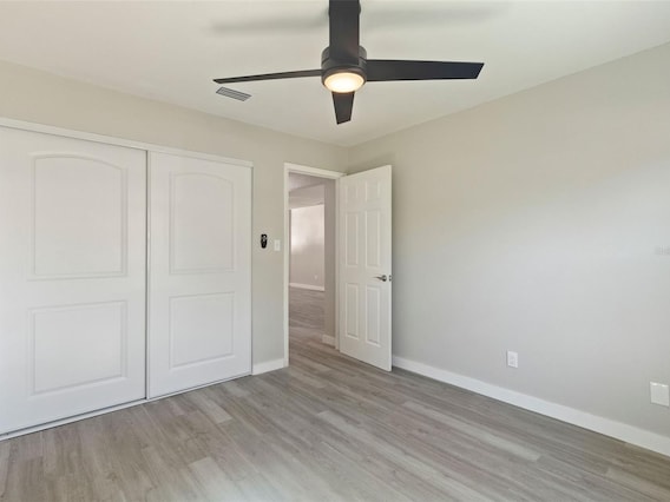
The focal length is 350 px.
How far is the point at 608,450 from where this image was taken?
7.48 feet

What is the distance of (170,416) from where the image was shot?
259 centimetres

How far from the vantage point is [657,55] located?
2.28 m

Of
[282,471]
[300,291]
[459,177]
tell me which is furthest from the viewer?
[300,291]

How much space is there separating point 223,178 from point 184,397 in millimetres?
1989

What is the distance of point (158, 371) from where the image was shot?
9.45 feet

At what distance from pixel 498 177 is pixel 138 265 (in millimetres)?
3087

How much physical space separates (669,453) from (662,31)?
8.30 feet

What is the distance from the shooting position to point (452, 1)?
183 cm

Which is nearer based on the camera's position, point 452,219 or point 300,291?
point 452,219

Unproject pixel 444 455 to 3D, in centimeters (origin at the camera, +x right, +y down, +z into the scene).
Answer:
(67, 127, 219)

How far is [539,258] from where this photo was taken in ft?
9.08

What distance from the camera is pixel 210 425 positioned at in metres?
2.47

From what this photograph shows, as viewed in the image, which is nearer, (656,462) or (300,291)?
(656,462)

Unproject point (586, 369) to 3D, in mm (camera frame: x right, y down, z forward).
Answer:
(1779, 840, 2551)

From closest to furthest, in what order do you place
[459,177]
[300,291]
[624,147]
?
[624,147], [459,177], [300,291]

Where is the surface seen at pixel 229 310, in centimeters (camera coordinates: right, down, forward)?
(-102, 57, 332)

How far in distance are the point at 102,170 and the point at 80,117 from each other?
0.40 m

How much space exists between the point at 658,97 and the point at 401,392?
9.12ft

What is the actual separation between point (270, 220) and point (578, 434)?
3045 mm

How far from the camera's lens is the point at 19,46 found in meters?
2.08

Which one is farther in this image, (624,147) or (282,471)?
(624,147)

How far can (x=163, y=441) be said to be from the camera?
7.40ft
